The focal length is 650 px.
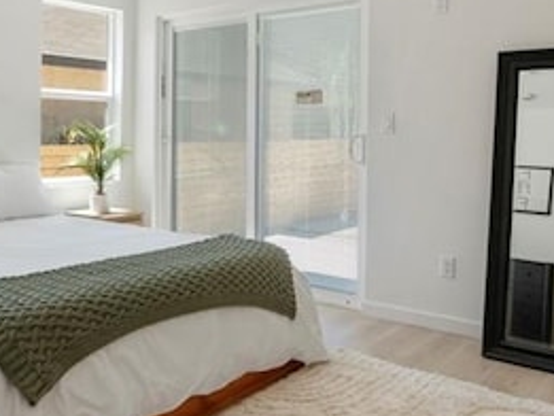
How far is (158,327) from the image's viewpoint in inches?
88.6

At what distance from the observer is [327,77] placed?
13.6 ft

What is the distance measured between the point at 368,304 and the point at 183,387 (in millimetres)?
1913

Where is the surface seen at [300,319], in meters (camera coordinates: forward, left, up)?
(2.98, -0.09, -0.49)

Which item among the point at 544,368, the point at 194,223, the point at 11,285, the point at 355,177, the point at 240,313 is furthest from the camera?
the point at 194,223

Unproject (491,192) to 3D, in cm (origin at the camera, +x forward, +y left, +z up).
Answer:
(345, -107, 9)

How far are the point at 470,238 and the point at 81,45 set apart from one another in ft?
9.83

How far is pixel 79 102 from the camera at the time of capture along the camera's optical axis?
466 centimetres

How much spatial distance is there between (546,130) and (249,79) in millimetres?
1954

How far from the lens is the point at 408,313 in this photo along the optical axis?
3.88 m

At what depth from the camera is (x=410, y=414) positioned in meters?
2.65

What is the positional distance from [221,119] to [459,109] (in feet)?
5.77

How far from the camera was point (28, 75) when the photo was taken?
416cm

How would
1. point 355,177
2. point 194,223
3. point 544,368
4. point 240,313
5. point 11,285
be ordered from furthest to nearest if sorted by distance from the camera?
1. point 194,223
2. point 355,177
3. point 544,368
4. point 240,313
5. point 11,285

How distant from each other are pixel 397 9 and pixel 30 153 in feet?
8.35

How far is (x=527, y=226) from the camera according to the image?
3.35 metres

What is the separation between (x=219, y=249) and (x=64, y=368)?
1.08 m

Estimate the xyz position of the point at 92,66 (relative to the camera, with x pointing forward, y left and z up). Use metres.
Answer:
(4.72, 1.41, 1.08)

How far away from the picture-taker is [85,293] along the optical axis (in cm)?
205

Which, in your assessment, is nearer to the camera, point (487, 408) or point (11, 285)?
point (11, 285)

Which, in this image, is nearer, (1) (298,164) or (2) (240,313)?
(2) (240,313)

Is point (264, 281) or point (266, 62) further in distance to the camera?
point (266, 62)

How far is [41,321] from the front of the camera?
1.85 m
